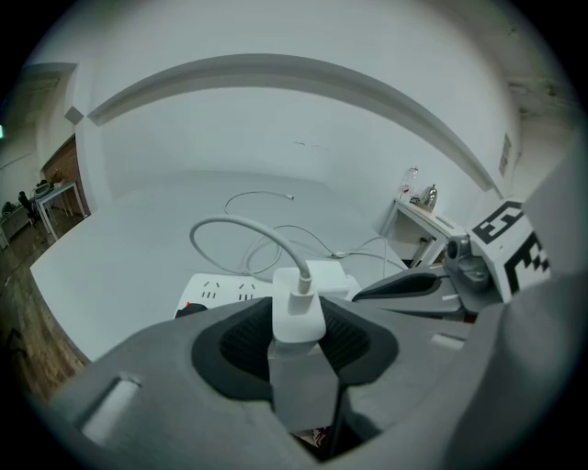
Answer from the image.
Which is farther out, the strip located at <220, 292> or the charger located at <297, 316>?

The strip

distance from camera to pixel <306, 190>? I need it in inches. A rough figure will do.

Around 26 in

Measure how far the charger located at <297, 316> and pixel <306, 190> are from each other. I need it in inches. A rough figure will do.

Around 25 in

